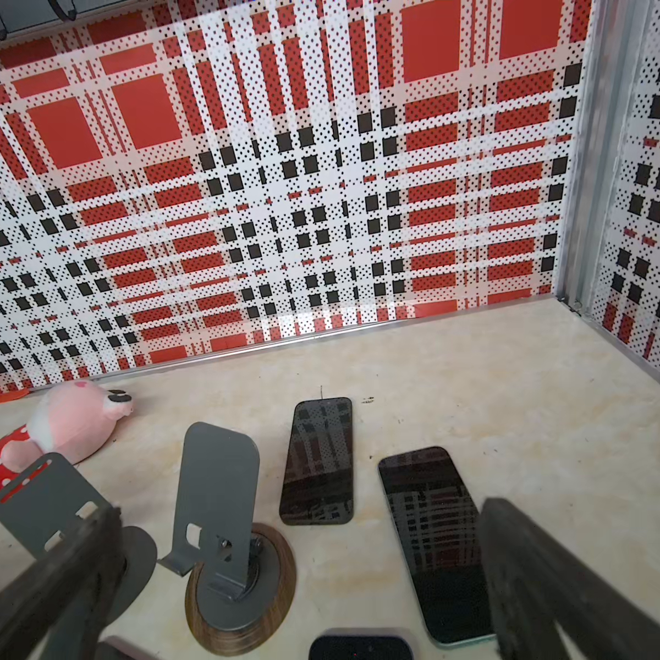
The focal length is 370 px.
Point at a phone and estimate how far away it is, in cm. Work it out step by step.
Pixel: (318, 473)
Endpoints: (286, 461), (352, 461)
Size in pixels = 352 − 286 = 66 px
Physical size ≈ 6.9 cm
Depth = focal length × physical size ÷ size in pixels = 370 × 6.9 ÷ 66 = 38.7 cm
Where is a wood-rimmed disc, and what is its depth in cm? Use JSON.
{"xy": [208, 633], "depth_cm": 28.0}
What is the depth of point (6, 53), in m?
0.440
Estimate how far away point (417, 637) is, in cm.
25.9
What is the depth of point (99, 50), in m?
0.442
